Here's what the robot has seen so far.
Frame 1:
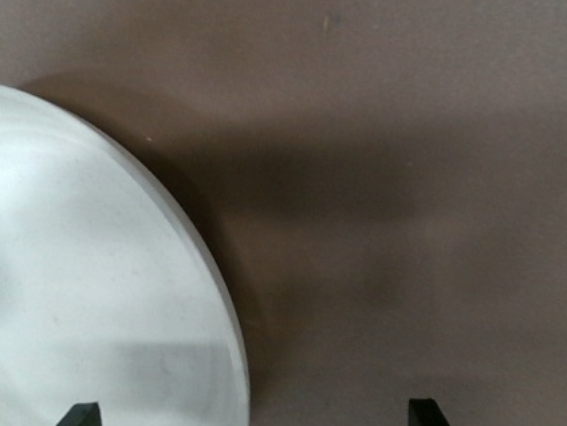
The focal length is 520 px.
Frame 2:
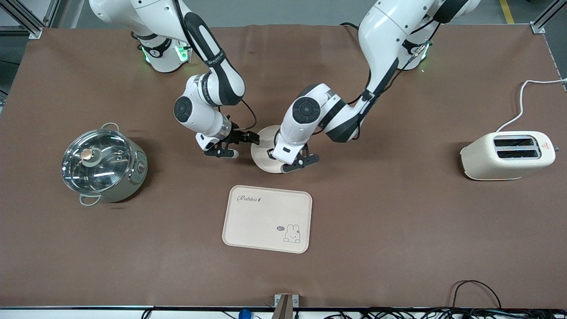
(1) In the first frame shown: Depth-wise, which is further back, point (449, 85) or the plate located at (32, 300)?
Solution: the plate located at (32, 300)
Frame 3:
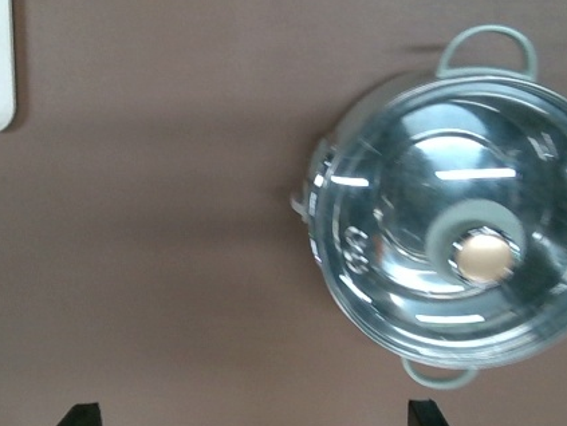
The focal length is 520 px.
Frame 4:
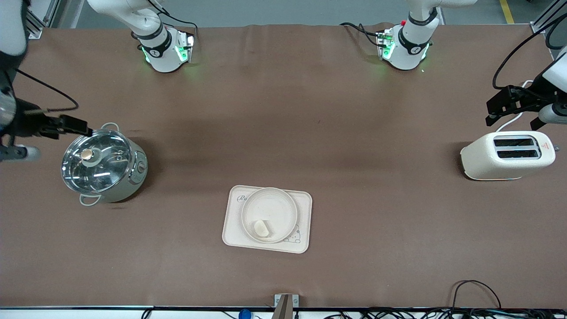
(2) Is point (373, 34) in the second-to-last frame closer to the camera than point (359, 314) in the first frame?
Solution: no
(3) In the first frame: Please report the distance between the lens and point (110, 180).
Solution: around 18.0cm
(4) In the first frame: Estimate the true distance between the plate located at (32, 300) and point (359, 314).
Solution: around 14.0cm
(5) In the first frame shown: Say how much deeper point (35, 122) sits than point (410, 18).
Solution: around 4.5cm
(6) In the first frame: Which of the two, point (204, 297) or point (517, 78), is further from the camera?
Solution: point (204, 297)
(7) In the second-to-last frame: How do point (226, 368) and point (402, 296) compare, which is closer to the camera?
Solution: point (402, 296)
